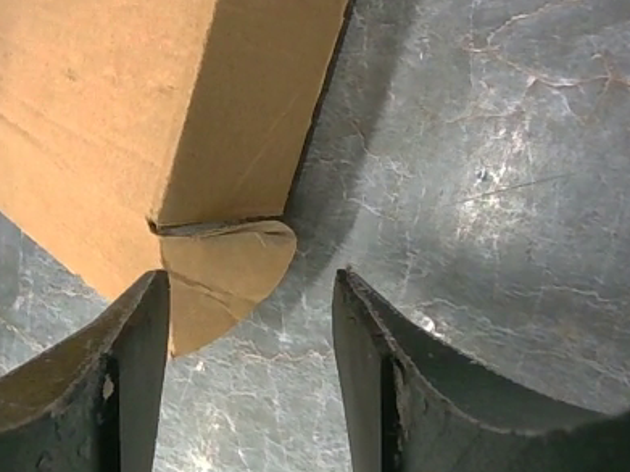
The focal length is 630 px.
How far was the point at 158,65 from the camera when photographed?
0.15m

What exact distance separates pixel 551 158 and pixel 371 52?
0.06 m

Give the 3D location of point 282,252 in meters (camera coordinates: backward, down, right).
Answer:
(-0.183, 0.005, -0.010)

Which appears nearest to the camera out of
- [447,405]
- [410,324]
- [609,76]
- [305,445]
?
[447,405]

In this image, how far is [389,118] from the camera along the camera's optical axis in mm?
175

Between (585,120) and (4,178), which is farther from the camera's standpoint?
(4,178)

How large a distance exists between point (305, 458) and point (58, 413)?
0.465ft

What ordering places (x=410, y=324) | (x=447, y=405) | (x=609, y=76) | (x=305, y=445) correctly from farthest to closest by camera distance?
1. (x=305, y=445)
2. (x=609, y=76)
3. (x=410, y=324)
4. (x=447, y=405)

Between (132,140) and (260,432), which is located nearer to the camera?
(132,140)

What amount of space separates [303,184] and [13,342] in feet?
0.64

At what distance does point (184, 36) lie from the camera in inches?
5.64

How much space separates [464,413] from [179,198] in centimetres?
9.9

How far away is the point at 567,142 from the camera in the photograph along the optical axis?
0.15 m

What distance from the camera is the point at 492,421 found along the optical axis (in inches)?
2.70

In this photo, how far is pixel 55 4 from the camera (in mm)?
175

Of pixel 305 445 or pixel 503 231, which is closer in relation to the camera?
pixel 503 231

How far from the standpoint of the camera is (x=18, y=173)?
0.20m

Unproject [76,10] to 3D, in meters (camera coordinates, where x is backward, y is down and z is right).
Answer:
(-0.169, -0.063, -0.067)

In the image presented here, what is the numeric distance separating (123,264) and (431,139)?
89 millimetres

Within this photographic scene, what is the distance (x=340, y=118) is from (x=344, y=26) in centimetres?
2.6

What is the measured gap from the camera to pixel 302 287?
0.646 ft

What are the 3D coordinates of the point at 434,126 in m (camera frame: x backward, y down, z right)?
(-0.168, -0.029, 0.031)

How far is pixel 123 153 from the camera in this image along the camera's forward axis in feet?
0.53
